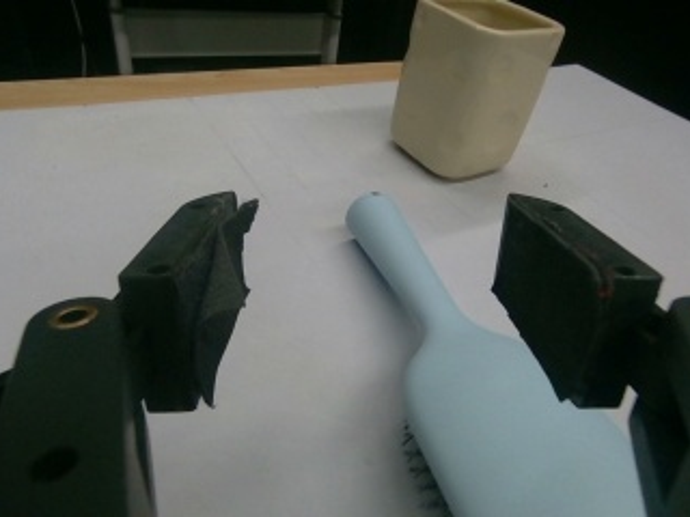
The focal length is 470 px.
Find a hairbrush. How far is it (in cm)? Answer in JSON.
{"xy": [492, 397], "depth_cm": 16.4}
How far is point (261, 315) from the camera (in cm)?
22.7
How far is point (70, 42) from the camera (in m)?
1.399
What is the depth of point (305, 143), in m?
0.361
